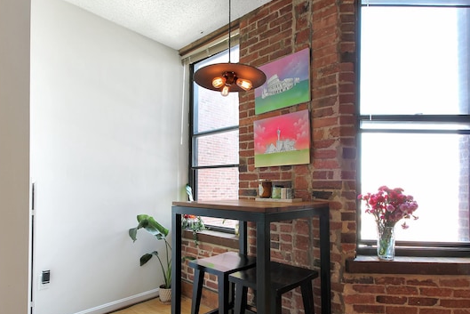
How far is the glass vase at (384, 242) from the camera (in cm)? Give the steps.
Edge pixels: (386, 226), (385, 260)
Actual size ≈ 23.9 cm
Apparent size = √((386 − 385)² + (260 − 226)²) = 34 px
Focal length ≈ 270 px
Depth = focal length × actual size ÷ apparent size = 270 × 23.9 ÷ 34 = 189.8 cm
